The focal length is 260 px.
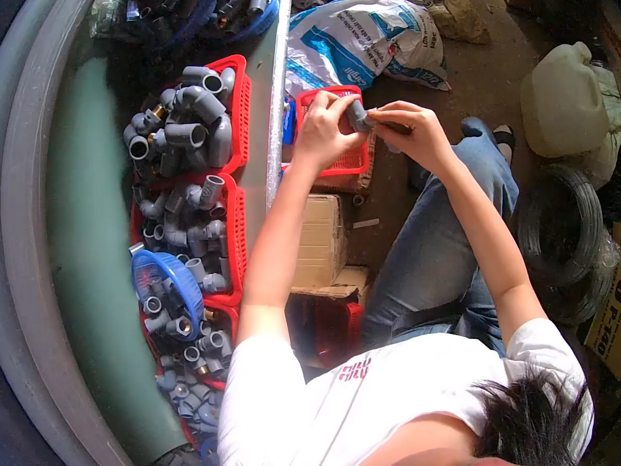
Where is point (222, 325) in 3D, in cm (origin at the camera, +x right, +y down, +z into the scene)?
(-16.0, 16.9, 42.7)

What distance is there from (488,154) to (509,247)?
0.511 ft

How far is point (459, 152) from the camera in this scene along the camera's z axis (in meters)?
0.345

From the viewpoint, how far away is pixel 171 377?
17.13 inches

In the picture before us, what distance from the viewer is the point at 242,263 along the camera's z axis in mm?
411

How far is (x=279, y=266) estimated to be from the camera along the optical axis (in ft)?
1.191

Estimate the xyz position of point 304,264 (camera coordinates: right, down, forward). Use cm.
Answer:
(-1.7, 9.2, 73.8)

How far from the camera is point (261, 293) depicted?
13.92 inches

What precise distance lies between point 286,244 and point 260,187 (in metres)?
0.115

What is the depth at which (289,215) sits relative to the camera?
36.3cm

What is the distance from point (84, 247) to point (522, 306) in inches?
30.66

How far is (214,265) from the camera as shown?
1.346 feet

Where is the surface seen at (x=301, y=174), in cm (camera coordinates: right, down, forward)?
(-1.2, -8.3, 35.9)

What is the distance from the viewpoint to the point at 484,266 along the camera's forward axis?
1.037ft

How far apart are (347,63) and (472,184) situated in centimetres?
71.0

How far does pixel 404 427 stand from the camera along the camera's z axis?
0.161 meters

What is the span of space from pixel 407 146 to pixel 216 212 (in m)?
0.300
